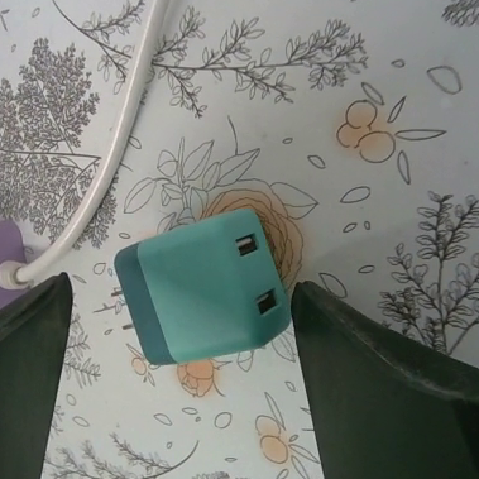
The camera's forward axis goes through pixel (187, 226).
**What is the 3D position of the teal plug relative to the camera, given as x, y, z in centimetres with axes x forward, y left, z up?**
[14.4, -0.5, -1.9]

